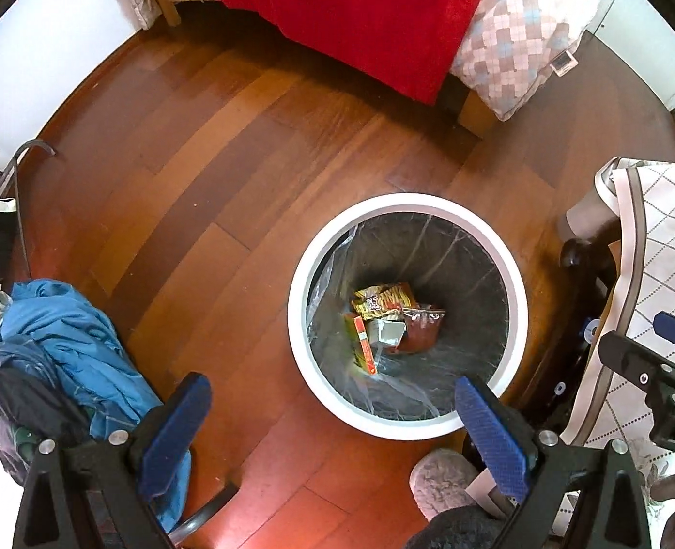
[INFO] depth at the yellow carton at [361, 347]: 17.2 in
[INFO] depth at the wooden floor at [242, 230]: 22.6 in
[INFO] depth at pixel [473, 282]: 13.3 in
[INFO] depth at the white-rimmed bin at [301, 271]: 10.9 in
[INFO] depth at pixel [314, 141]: 24.4 in
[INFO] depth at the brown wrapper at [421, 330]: 16.7 in
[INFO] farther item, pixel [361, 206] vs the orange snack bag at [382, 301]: The orange snack bag at [382, 301]
